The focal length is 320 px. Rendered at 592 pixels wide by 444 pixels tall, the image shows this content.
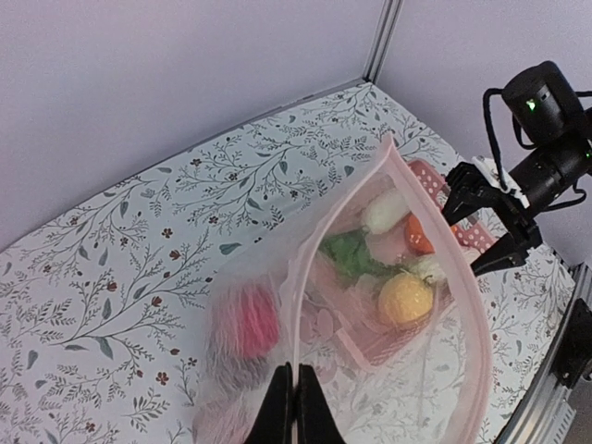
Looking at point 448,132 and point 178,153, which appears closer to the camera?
point 178,153

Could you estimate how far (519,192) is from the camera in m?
0.248

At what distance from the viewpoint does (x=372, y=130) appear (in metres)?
0.638

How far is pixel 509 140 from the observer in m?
0.569

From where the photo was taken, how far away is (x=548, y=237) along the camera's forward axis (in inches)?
22.59

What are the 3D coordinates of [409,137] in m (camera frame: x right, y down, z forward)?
(0.254, -0.177, 0.644)

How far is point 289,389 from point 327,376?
1.088 feet

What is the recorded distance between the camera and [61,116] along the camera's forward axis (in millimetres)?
344

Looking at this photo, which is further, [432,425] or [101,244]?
[101,244]

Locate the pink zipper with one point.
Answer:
[449,250]

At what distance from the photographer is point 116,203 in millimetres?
468

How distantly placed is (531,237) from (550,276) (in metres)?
0.400

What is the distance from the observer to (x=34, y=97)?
29.4 centimetres

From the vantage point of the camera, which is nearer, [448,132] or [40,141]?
[40,141]

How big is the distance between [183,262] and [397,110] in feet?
1.899

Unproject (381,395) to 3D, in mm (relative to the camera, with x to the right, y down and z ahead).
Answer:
(116, 233, 359)

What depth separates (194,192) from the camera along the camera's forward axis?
0.498 metres

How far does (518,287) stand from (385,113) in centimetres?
47.1
